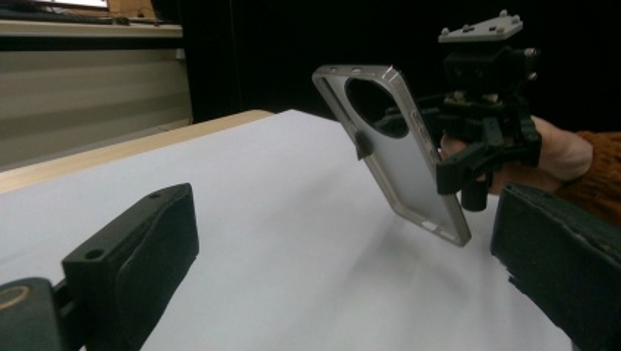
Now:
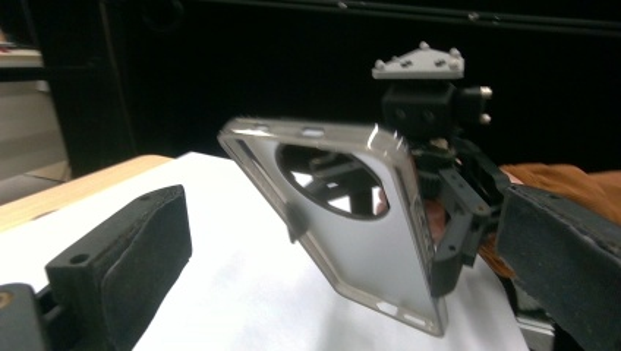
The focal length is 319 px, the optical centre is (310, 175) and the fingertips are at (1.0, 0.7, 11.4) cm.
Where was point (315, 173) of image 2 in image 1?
[387, 116]
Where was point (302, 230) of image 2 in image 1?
[367, 153]
